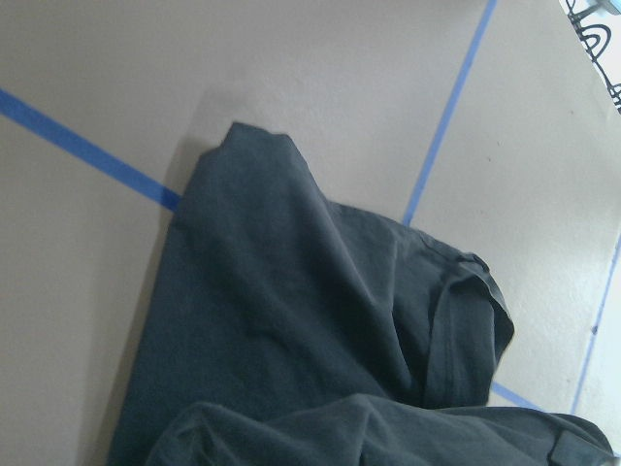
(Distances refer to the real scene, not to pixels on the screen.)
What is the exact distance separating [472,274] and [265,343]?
0.199 m

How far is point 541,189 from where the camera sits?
0.490 meters

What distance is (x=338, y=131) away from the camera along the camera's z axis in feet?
1.045

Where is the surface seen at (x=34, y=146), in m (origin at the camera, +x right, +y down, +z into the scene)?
(-0.130, -0.042, 0.212)

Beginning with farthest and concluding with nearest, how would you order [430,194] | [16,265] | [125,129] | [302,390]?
[430,194]
[302,390]
[125,129]
[16,265]

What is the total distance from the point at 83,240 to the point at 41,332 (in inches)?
1.91

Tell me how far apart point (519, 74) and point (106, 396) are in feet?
1.489

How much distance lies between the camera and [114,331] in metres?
0.238

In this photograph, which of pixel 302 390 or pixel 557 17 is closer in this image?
pixel 302 390

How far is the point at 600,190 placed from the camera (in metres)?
0.579

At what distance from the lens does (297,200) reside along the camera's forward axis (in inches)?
10.79

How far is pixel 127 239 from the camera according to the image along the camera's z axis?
240mm

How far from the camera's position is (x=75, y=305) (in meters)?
0.227

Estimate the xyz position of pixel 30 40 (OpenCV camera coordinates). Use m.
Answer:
(-0.130, -0.091, 0.209)

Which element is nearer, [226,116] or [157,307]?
[157,307]

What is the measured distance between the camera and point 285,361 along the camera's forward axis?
0.927ft

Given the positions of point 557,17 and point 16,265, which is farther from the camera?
point 557,17

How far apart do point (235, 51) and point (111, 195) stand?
0.112 metres

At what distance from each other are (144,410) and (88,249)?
9.0cm

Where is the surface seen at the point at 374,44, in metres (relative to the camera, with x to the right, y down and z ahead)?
(0.047, -0.141, 0.333)

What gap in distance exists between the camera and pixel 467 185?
411mm

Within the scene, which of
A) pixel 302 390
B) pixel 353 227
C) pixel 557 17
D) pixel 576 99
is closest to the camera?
pixel 302 390

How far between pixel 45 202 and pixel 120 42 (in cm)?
9.0
